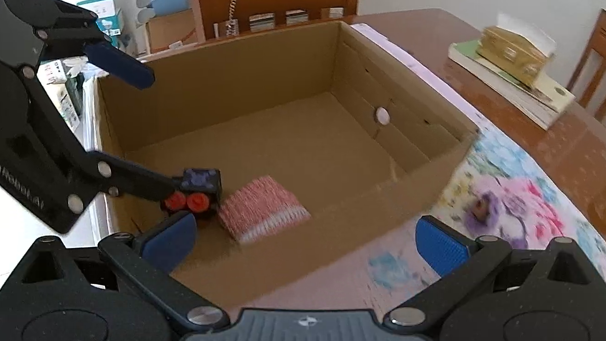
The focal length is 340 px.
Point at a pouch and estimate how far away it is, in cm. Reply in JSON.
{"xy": [263, 208], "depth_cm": 28.2}
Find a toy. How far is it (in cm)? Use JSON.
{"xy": [196, 190], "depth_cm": 29.4}
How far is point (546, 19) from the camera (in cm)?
105.9
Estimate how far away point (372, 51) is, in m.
0.368
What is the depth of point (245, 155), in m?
0.369
